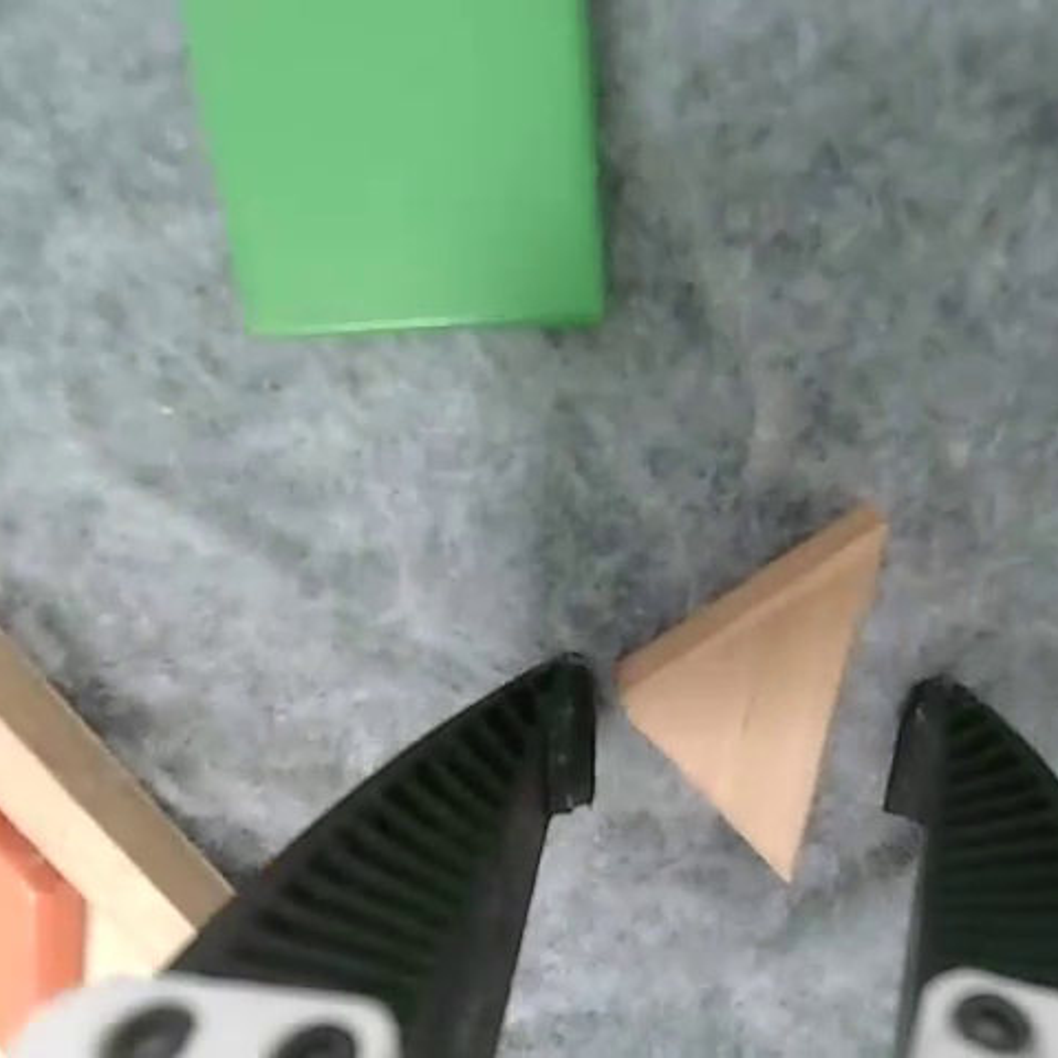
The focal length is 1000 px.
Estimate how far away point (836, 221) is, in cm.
10.1
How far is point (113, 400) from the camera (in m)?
0.112
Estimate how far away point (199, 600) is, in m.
0.121
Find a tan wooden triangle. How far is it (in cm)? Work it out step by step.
Position in the image: (759, 660)
Edge pixels: (651, 642), (835, 696)
Apparent span = √((835 − 651)² + (696 − 642)²) = 192 px
Real span ≈ 2.2 cm
Depth = focal length × real span ÷ apparent span = 1000 × 2.2 ÷ 192 = 11.5 cm
